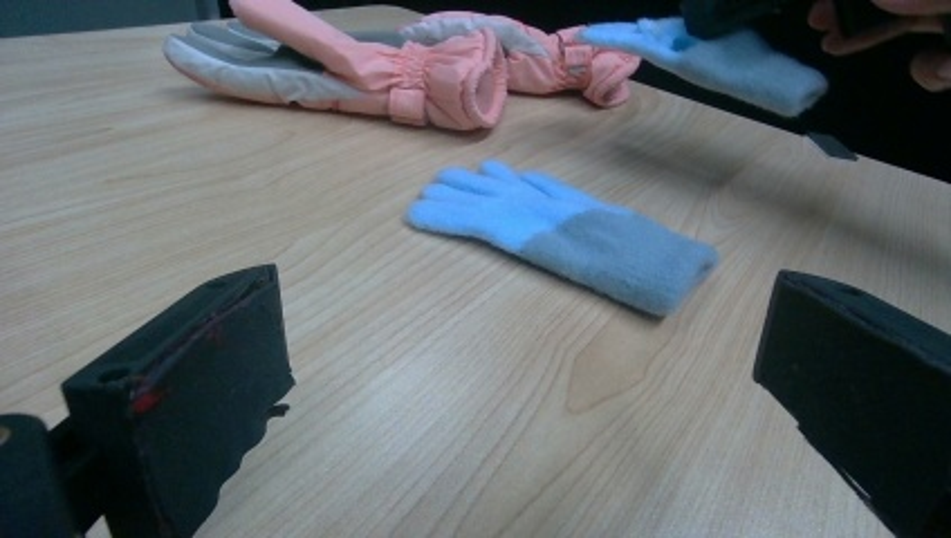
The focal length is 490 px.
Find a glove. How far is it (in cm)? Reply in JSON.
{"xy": [561, 229], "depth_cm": 21.2}
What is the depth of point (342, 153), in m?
0.274
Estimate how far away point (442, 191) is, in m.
0.238
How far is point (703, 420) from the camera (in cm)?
15.7
